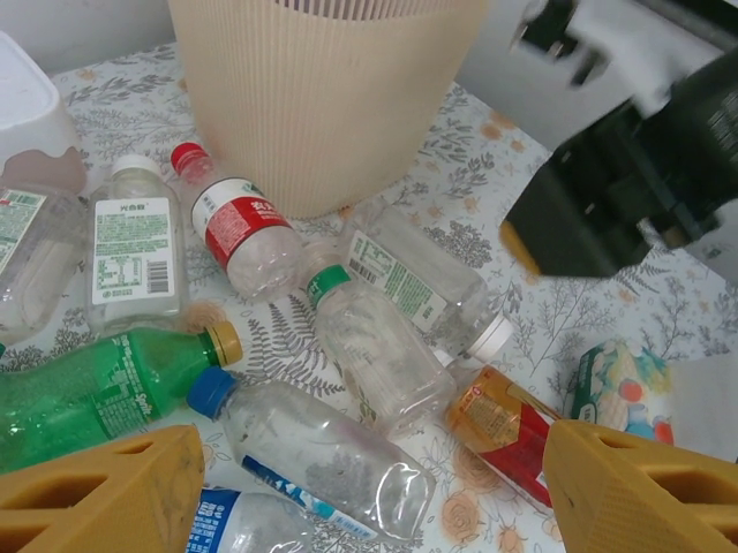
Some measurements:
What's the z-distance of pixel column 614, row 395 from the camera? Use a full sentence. Measured from the camera, pixel column 614, row 395 is 33.4 cm away.
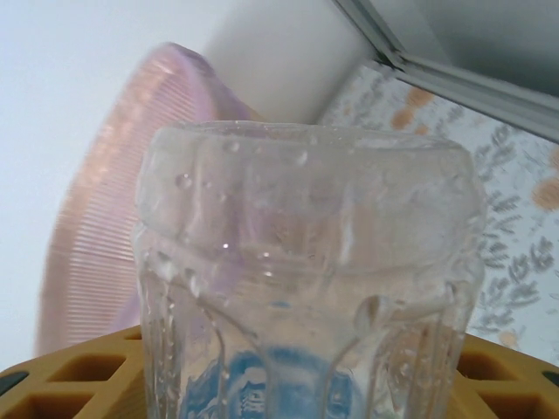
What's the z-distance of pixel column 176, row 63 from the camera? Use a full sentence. Measured from the camera, pixel column 176, row 63 is 28.6 cm away.
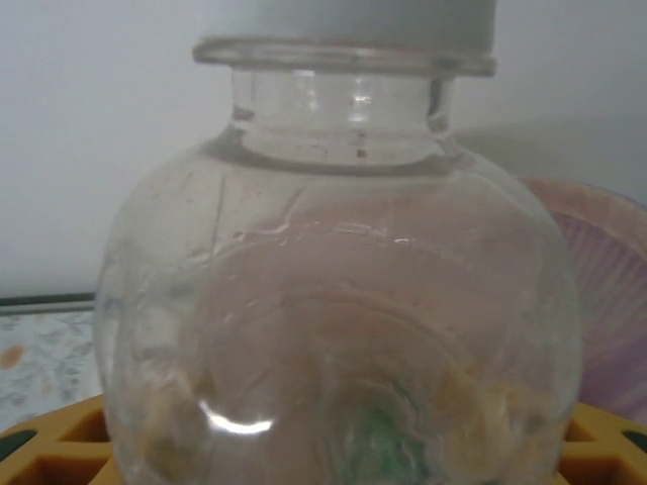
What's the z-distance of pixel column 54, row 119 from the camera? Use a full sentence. Measured from the camera, pixel column 54, row 119 is 38.7 cm away.
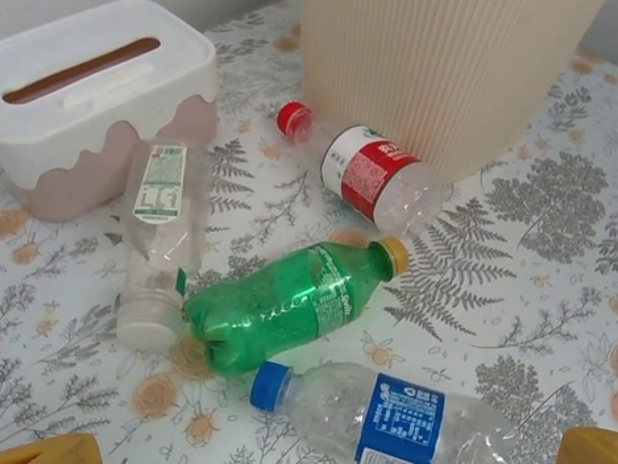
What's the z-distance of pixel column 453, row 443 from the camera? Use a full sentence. Measured from the camera, pixel column 453, row 443 is 27.7 cm away.
